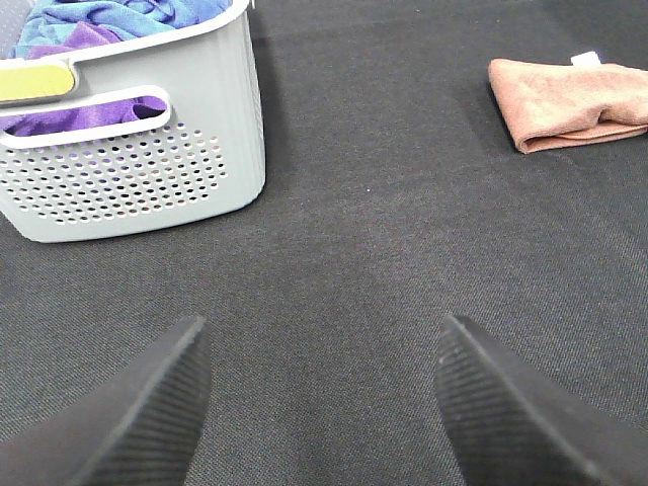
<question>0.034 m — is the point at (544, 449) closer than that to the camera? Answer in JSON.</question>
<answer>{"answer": false}</answer>
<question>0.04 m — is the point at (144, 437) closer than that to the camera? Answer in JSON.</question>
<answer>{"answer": false}</answer>
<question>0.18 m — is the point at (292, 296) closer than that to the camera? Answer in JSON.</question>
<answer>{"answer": false}</answer>
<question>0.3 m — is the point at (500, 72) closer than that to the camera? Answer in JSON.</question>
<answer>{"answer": false}</answer>
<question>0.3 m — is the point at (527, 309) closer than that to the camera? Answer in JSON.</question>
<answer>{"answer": false}</answer>
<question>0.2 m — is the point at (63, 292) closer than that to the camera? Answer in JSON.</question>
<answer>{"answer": false}</answer>
